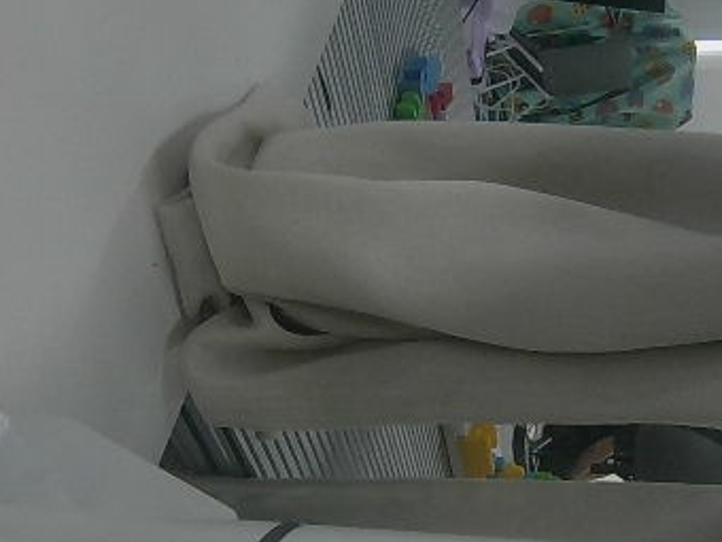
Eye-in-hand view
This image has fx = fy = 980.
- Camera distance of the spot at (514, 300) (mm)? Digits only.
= 540
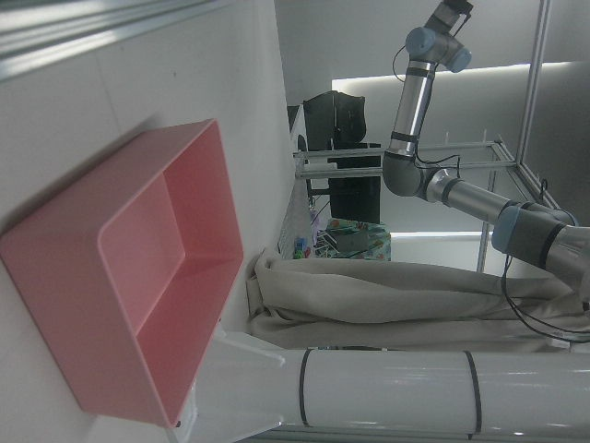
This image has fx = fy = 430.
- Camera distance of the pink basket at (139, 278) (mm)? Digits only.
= 514
